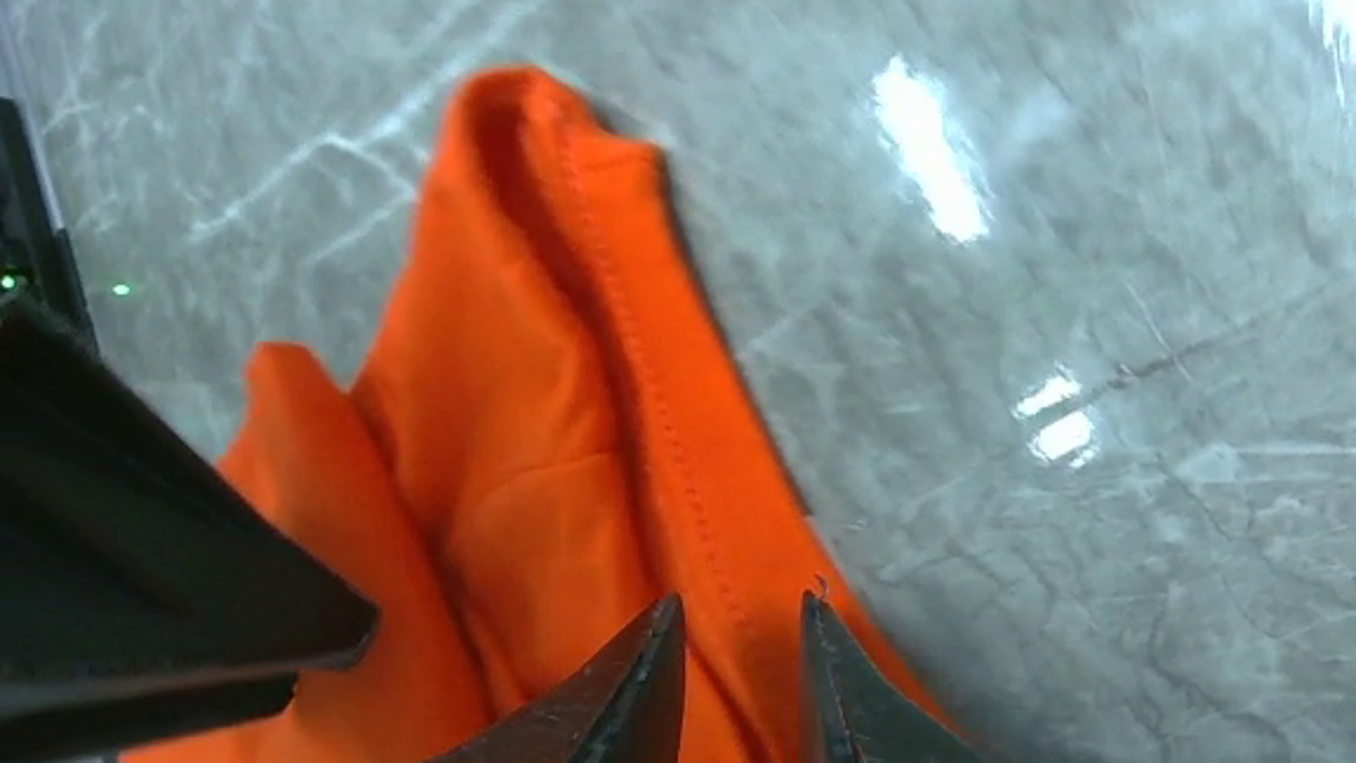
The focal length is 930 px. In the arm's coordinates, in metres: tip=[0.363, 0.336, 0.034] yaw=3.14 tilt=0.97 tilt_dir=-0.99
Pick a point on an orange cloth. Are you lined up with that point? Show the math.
Orange cloth: at (547, 458)
Spot straight below the gripper: (795, 605)
Gap right in the picture ≈ -0.048 m
Gap up in the picture ≈ 0.025 m
Picture right, in the arm's axes = (cos(yaw), sin(yaw)) = (cos(3.14), sin(3.14)) = (-1.000, 0.002)
Picture up, in the arm's axes = (-sin(yaw), cos(yaw)) = (-0.002, -1.000)
Move = gap right × picture right + gap up × picture up = -0.048 × (-1.000, 0.002) + 0.025 × (-0.002, -1.000) = (0.048, -0.025) m
Target = tip + move = (0.363, 0.336) + (0.048, -0.025) = (0.411, 0.311) m
Distance to move = √(0.048² + (-0.025)²) = 0.054 m
Lined up (within 0.02 m)? 0.054 ≥ 0.02, so no
